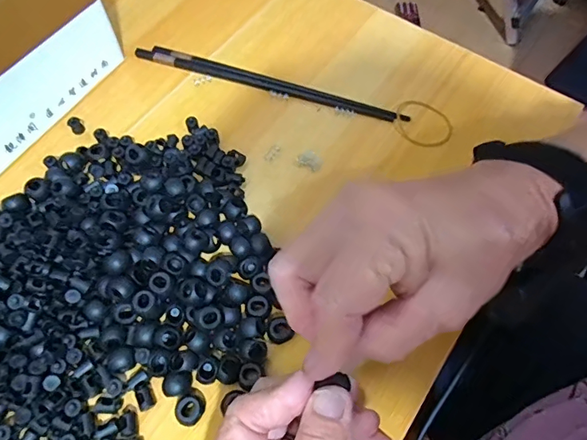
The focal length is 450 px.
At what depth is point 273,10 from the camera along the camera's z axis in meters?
0.454

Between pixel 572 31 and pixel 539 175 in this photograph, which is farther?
pixel 572 31

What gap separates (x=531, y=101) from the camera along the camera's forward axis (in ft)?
1.314

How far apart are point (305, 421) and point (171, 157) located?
0.223m

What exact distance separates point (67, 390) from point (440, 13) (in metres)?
1.233

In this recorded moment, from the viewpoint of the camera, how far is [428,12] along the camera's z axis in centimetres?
119.4

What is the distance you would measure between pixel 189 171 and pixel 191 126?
4.4 centimetres

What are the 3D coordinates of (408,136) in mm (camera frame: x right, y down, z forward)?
(96, -70, 378)

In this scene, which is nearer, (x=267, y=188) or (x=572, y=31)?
(x=267, y=188)

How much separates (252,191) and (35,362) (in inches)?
7.21

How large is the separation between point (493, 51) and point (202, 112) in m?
1.059

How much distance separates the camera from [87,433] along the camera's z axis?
10.52 inches

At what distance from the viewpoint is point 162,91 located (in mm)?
398

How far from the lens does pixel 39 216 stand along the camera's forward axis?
0.314 meters

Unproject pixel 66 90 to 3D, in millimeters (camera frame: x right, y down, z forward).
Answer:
(-187, -107, 372)

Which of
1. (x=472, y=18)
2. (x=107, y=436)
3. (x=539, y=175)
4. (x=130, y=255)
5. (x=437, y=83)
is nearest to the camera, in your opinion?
(x=539, y=175)

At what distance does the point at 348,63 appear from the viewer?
41.1cm

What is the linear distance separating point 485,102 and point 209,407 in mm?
330

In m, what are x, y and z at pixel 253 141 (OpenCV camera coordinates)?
(-0.033, -0.065, 0.374)

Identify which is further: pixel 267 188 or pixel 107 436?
pixel 267 188

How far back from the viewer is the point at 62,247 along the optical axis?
1.001 ft

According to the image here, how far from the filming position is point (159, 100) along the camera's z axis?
0.395 metres

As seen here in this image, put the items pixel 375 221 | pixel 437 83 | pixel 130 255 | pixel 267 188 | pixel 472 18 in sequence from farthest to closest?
1. pixel 472 18
2. pixel 437 83
3. pixel 267 188
4. pixel 130 255
5. pixel 375 221
